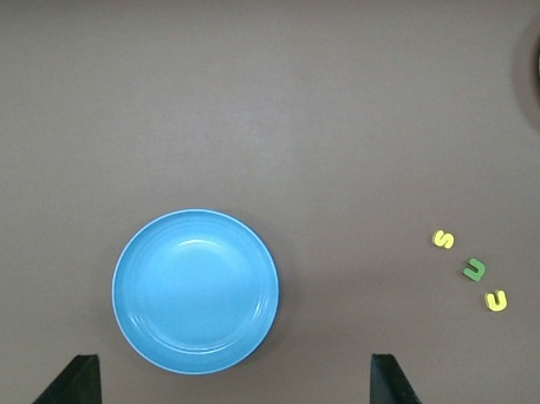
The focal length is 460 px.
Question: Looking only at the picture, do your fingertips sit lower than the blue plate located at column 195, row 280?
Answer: yes

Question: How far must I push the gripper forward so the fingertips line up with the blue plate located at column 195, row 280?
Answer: 396 mm

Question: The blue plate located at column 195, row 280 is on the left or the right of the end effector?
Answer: left

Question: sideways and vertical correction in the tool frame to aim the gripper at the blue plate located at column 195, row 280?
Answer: 77 mm left / 84 mm down

